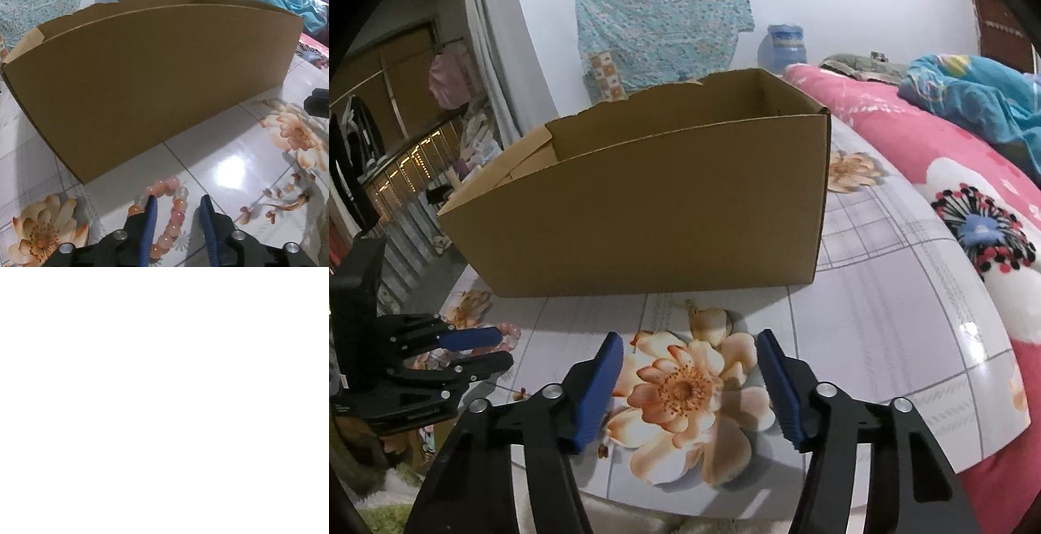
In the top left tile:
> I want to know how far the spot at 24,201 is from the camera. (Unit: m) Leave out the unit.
0.122
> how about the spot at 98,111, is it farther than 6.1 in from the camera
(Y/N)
N
